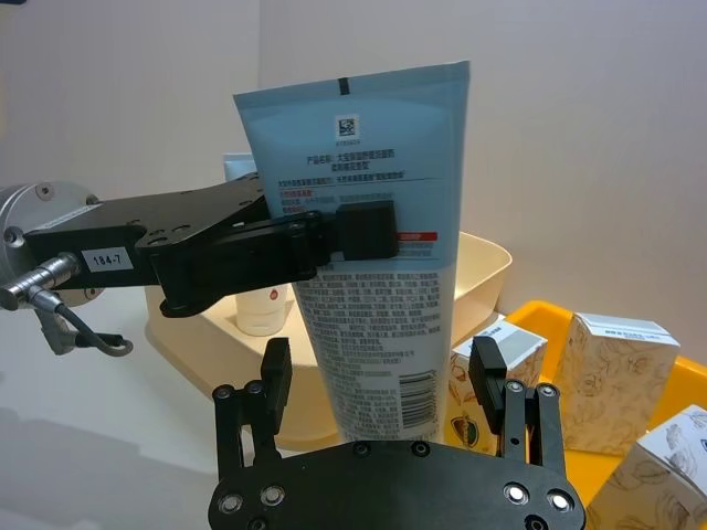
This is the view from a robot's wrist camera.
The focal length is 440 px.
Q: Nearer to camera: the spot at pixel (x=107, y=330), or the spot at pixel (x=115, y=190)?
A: the spot at pixel (x=107, y=330)
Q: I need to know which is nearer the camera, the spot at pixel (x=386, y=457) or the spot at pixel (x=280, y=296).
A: the spot at pixel (x=386, y=457)
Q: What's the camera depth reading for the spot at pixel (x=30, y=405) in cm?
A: 32.6cm
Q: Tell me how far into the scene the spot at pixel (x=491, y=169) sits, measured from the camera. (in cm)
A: 49.8cm
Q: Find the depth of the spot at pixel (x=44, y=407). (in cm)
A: 32.6cm
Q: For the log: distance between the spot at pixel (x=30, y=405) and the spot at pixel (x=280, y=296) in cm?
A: 21.3cm
